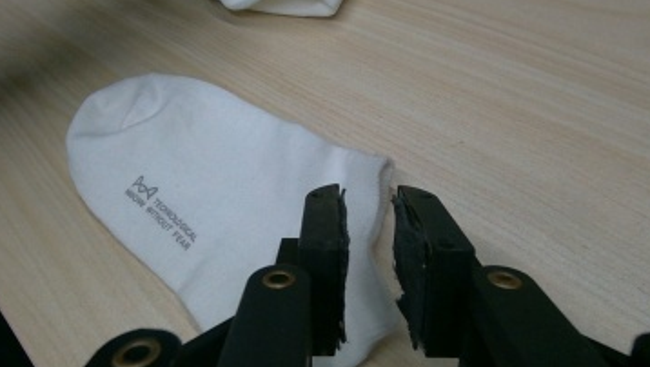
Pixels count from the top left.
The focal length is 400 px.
The point at (231, 244) and the point at (295, 106): which of them is farther from the lens? Answer: From the camera's viewpoint, the farther of the point at (231, 244) and the point at (295, 106) is the point at (295, 106).
How far is the point at (173, 208) to the point at (295, 106)? Answer: The segment joining the point at (173, 208) and the point at (295, 106) has a length of 6.8 cm.
What's the length of the vector from the point at (53, 26) to the point at (436, 2)? Answer: The Euclidean distance from the point at (53, 26) to the point at (436, 2) measures 23.8 cm.
Could you check which is nearer to the camera, the point at (53, 26) or the point at (173, 208)? Answer: Between the point at (53, 26) and the point at (173, 208), the lens is nearest to the point at (173, 208).
what is distance of the point at (512, 33) to the camera Answer: The point at (512, 33) appears at a camera distance of 17.3 cm.
Along the viewing direction, how far away is the point at (436, 2)? Answer: In camera coordinates, the point at (436, 2) has a depth of 19.2 cm.
